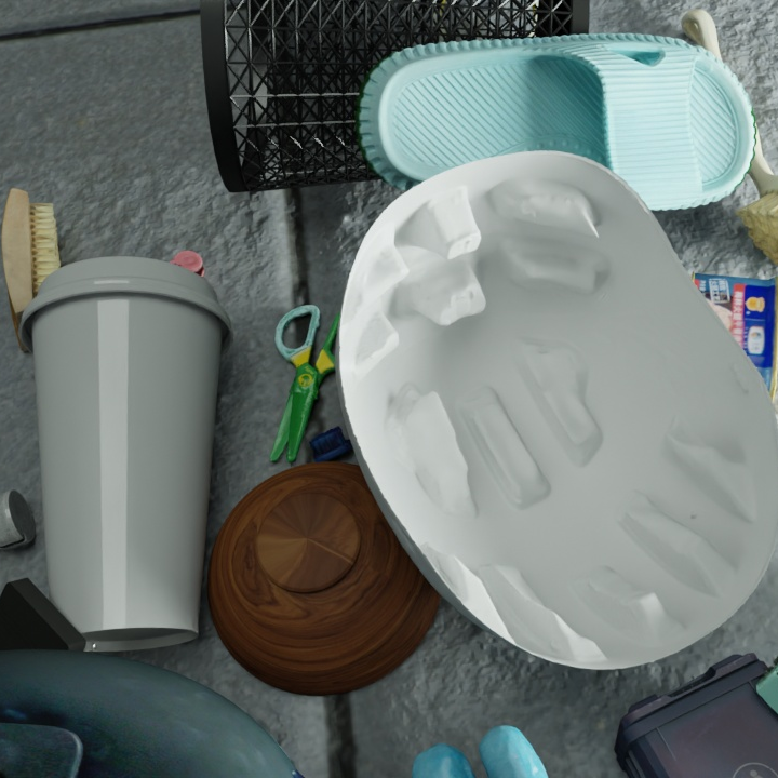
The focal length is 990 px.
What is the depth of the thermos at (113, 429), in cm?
61.1
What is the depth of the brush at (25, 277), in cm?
72.7
